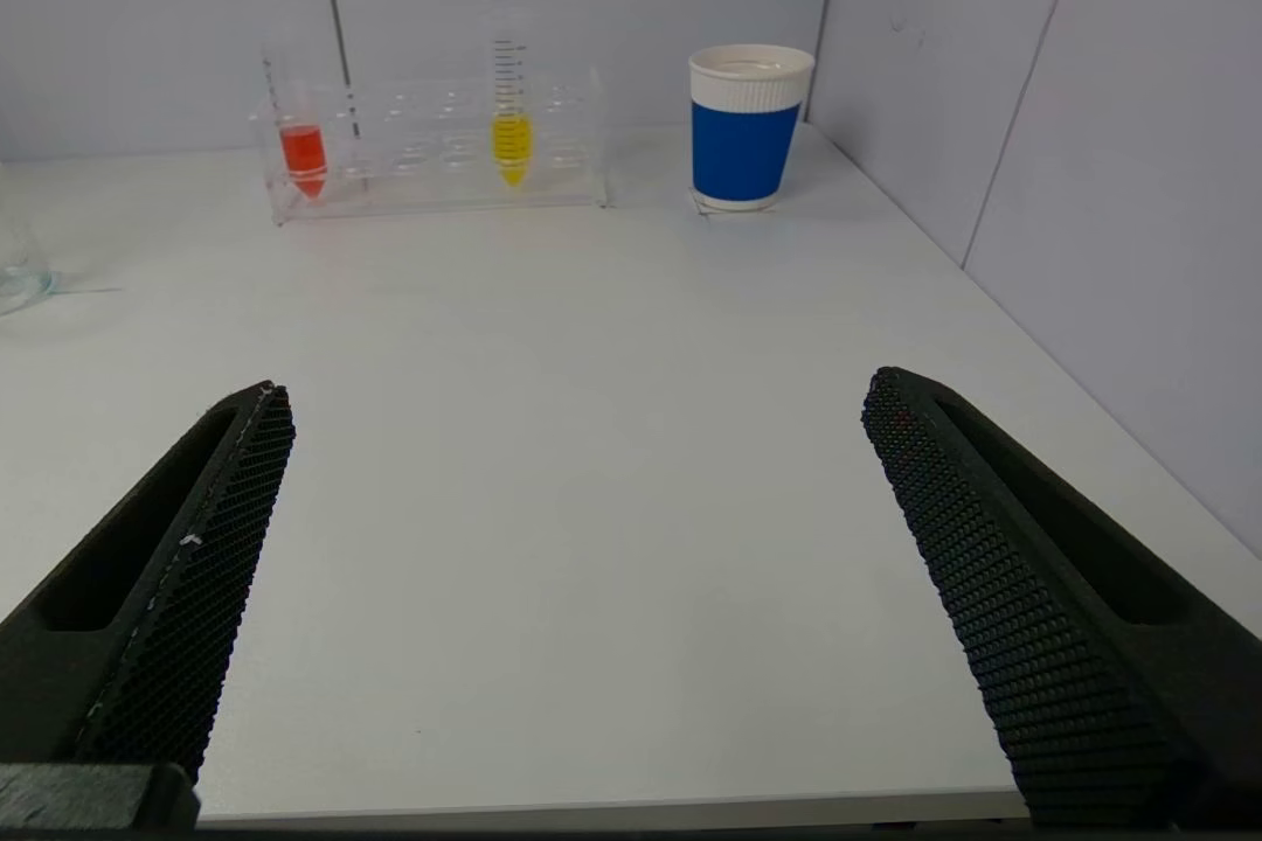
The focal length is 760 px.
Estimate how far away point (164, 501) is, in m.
0.095
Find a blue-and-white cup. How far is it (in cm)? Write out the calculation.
Position in the image: (750, 77)
Opposite edges: (692, 127), (794, 127)
Span in pixels = 794 - 692 = 102 px
Physical span ~ 6.4 cm
Depth = focal length * physical span / span in pixels = 760 * 6.4 / 102 = 47.7 cm
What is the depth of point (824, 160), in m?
0.593
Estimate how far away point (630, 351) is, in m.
0.394
